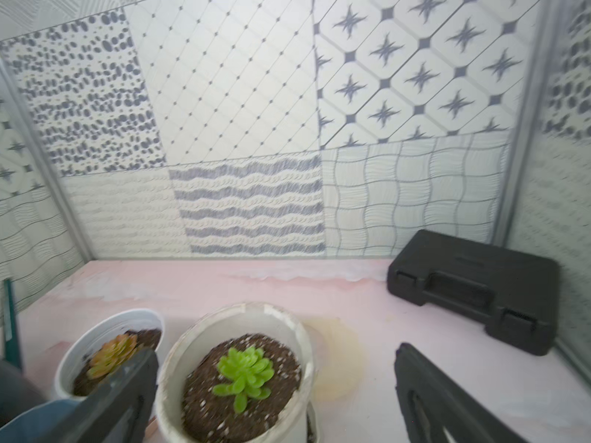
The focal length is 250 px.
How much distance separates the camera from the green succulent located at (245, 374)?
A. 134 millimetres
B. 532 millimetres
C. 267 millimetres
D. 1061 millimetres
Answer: C.
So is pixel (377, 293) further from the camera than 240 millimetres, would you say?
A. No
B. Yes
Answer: B.
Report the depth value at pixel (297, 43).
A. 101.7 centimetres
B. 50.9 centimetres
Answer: B.
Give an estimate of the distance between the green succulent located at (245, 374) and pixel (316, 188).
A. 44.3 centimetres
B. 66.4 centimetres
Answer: A.
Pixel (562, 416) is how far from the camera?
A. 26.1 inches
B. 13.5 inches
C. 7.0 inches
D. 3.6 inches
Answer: B.
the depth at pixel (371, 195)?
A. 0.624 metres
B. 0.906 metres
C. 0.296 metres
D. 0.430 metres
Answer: A.
